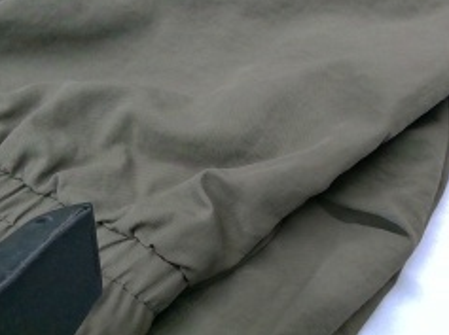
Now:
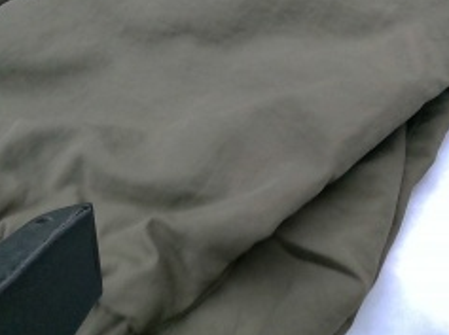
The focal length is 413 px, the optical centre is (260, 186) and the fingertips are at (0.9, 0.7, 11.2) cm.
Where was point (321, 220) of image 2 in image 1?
[368, 182]
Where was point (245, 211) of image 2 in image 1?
[300, 165]
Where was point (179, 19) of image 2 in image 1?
out of view
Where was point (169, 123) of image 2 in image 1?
[219, 89]
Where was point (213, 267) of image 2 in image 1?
[264, 223]
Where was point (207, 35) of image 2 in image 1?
[254, 7]
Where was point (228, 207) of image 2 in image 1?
[282, 162]
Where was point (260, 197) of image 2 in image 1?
[315, 153]
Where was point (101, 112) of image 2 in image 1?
[150, 78]
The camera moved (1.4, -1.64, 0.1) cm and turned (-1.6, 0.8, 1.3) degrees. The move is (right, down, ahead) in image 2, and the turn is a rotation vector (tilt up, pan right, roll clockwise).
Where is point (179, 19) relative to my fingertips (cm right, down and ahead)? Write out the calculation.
Same point in image 1: out of view, so can't triangulate
Depth ≈ 16.2 cm
Right of the camera = (x - centre x) × depth / focal length = (179 - 260) × 16.2 / 413 = -3.2 cm
Down from the camera = (y - centre y) × depth / focal length = (19 - 186) × 16.2 / 413 = -6.6 cm
Offset = (right, down, depth) - fingertips = (-3.2, -6.6, 16.2) - (0.9, 0.7, 11.2) = (-4.1, -7.3, 5.0) cm
Is that point where the fingertips would close? no
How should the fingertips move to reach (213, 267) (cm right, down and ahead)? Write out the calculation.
Same point in image 1: (264, 223)
Lens distortion: small
Corrected for the turn = (264, 223) rotated by (1.6, -0.8, -1.3) degrees = (259, 211)
Parallax in y = 211 - 267 = -56 px
Pixels from centre = 211 - 186 = 25 px
Depth = (focal length × move down - pixels from centre × move ahead) / parallax = (413 × (-1.64) - 25 × 0.1) / (-56) = (-677.32 - 2.5) / (-56) = -679.82 / (-56) = 12.1 cm
Right of the camera = (x - centre x) × depth / focal length = (213 - 260) × 12.1 / 413 = -1.4 cm
Down from the camera = (y - centre y) × depth / focal length = (267 - 186) × 12.1 / 413 = 2.4 cm
Offset = (right, down, depth) - fingertips = (-1.4, 2.4, 12.1) - (0.9, 0.7, 11.2) = (-2.3, 1.7, 0.9) cm
Is that point where the fingertips would close? no
